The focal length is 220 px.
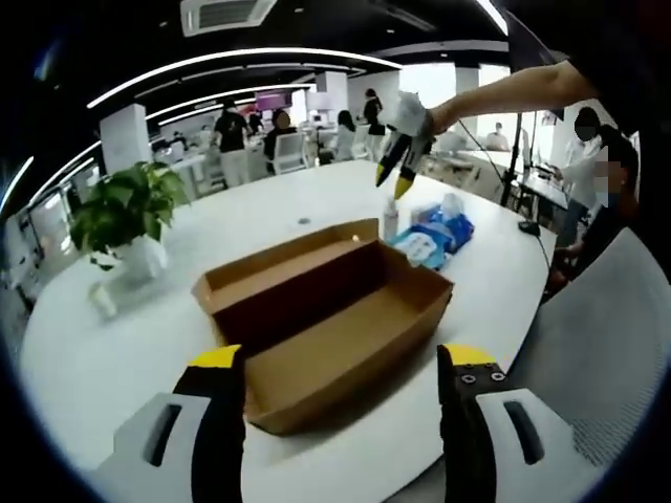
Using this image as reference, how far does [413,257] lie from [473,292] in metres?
0.142

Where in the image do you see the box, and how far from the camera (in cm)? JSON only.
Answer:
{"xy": [325, 321], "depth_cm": 34.1}

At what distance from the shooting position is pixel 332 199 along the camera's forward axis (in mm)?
767

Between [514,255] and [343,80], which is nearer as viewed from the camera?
[514,255]

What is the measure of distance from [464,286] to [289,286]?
329 millimetres

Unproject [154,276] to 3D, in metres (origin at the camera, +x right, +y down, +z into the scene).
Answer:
(-0.502, 0.069, 0.428)

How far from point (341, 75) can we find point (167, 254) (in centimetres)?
714.1

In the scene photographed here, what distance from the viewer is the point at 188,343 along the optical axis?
0.951ft

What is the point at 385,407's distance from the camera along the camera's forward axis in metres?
0.223

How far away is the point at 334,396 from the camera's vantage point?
0.202 metres

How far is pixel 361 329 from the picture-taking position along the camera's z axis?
32.5 cm

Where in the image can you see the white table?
(94, 368)

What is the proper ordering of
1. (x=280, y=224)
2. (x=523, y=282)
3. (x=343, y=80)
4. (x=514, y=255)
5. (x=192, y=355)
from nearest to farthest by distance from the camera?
(x=192, y=355) < (x=523, y=282) < (x=514, y=255) < (x=280, y=224) < (x=343, y=80)

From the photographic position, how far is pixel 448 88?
374.6cm

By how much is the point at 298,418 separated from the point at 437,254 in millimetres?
384

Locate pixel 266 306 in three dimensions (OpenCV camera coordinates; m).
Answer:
(-0.106, 0.078, 0.288)

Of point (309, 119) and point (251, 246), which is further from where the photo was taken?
point (309, 119)

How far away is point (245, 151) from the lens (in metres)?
2.525

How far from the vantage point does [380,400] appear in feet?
0.758
